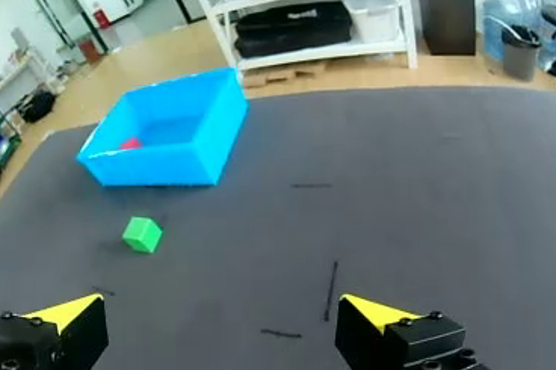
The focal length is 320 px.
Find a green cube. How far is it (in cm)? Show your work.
Pixel: (142, 234)
Edges: (125, 226), (159, 243)
Size in pixels = sqrt((159 - 125)^2 + (243 - 226)^2) = 38 px
Real size ≈ 4.6 cm
Depth = focal length * real size / size in pixels = 320 * 4.6 / 38 = 38.7 cm
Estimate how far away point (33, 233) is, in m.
0.50
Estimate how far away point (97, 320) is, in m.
0.10
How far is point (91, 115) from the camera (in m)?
2.69
